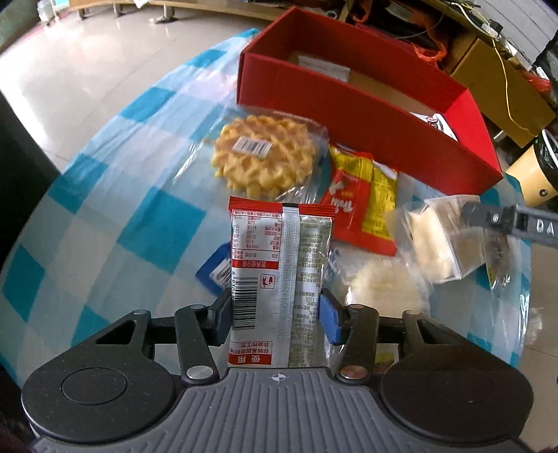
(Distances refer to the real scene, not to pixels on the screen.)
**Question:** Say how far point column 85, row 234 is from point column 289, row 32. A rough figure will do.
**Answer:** It's about 331 millimetres.

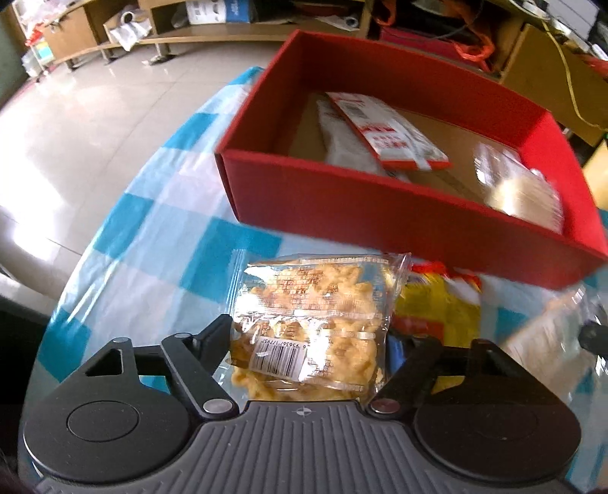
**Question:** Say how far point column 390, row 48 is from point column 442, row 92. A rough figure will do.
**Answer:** It's about 67 millimetres.

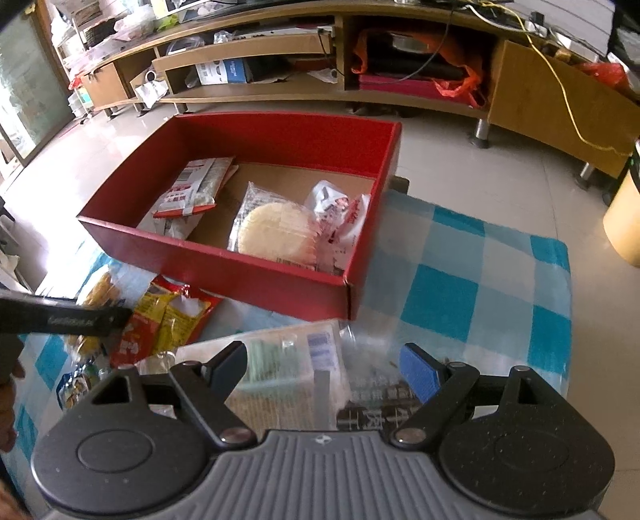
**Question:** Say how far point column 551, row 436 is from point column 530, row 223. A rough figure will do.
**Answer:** It's about 709 millimetres.

